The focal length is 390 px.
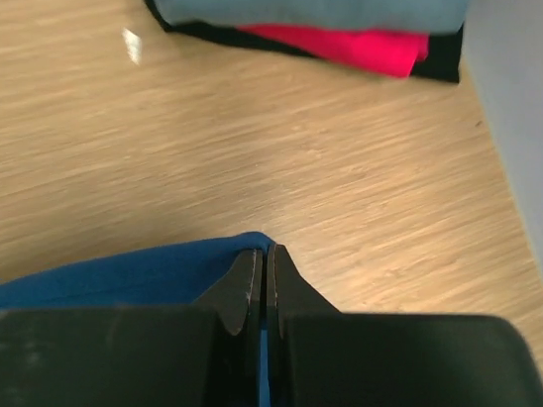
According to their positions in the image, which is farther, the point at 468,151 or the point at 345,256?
the point at 468,151

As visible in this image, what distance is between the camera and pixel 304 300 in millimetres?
90

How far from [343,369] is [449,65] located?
0.38 meters

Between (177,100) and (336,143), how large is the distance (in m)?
0.14

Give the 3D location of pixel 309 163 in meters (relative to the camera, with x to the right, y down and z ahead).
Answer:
(0.033, -0.034, 0.337)

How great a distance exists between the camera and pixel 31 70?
0.998 ft

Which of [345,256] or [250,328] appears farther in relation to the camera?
[345,256]

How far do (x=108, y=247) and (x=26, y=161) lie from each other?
90mm

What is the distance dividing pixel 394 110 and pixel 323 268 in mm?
161

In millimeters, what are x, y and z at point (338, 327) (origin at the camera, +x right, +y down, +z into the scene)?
(6, 11, 34)

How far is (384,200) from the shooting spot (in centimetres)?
34.6

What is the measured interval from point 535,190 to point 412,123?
5.49 inches

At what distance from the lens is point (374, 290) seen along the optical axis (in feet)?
1.10

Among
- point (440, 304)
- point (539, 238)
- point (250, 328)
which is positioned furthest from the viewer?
point (539, 238)

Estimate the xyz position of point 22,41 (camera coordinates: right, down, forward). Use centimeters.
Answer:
(-19.7, -12.8, 30.6)

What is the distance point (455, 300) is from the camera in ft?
1.14

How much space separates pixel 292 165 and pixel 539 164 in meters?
0.24

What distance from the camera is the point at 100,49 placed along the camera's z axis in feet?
1.04

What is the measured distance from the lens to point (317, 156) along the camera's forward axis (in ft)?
1.11

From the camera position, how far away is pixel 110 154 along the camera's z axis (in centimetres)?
30.8

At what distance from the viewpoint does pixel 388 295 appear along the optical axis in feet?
1.10

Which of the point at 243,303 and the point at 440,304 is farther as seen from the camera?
the point at 440,304

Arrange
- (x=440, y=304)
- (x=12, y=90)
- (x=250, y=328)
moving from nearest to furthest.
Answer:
(x=250, y=328), (x=12, y=90), (x=440, y=304)
